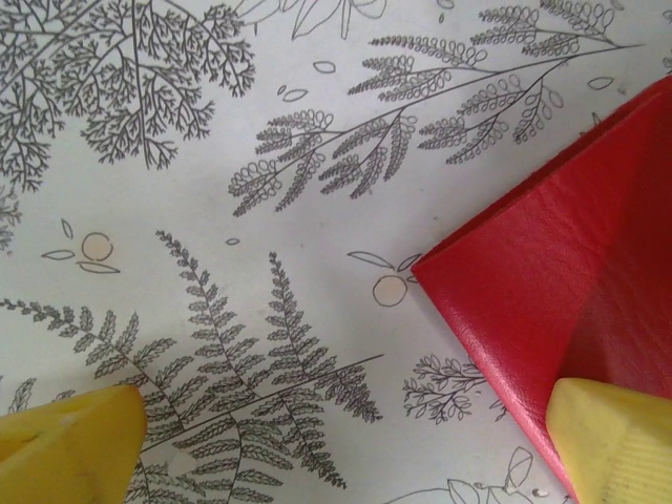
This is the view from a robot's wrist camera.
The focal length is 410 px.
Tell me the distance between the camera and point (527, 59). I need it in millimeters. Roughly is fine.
103 millimetres
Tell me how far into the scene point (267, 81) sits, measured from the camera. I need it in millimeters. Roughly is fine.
102 millimetres
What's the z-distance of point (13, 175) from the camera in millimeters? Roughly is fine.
100 millimetres
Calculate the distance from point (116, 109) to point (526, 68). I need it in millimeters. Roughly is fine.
104 millimetres
